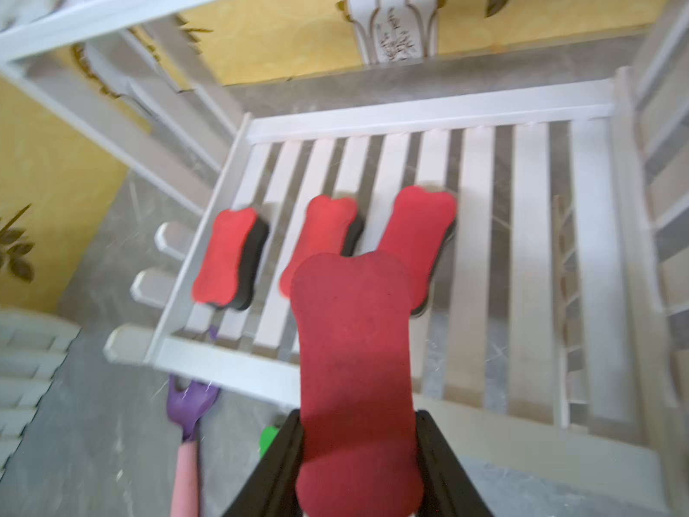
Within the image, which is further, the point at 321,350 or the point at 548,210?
the point at 548,210

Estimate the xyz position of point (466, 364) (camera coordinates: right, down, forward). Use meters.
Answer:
(0.065, 0.053, 0.152)

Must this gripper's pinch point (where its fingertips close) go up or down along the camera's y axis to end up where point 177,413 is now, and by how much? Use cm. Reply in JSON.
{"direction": "down", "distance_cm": 11.4}

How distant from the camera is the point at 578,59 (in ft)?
1.190

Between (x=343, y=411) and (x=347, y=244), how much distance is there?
117 millimetres

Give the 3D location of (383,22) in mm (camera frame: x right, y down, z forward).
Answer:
(60, -331, 438)

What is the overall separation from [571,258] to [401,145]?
0.438 ft

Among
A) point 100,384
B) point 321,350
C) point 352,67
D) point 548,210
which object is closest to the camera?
point 321,350

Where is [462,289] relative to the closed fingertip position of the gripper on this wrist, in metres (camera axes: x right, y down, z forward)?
(0.065, -0.034, 0.073)

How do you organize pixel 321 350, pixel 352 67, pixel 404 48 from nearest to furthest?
1. pixel 321 350
2. pixel 404 48
3. pixel 352 67

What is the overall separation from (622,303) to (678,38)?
0.395 feet

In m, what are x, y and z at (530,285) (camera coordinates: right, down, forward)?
(0.103, 0.014, 0.157)

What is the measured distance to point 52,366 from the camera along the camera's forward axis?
432mm

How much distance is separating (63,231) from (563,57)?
0.842 m

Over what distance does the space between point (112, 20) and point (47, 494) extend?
512 mm

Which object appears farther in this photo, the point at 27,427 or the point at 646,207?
the point at 27,427

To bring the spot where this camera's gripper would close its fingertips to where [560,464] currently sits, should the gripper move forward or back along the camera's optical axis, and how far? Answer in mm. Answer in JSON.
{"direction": "forward", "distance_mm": 23}

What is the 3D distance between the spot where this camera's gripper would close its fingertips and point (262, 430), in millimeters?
259

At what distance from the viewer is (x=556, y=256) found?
0.548ft

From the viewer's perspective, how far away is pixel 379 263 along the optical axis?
9.4 cm

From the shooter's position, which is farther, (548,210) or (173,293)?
(173,293)

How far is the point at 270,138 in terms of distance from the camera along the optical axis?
0.888ft

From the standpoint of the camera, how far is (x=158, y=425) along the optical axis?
1.143 ft

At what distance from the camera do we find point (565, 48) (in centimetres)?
37.7

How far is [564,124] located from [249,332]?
252 mm

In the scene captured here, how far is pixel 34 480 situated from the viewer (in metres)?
0.376

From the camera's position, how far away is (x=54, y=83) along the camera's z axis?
0.512ft
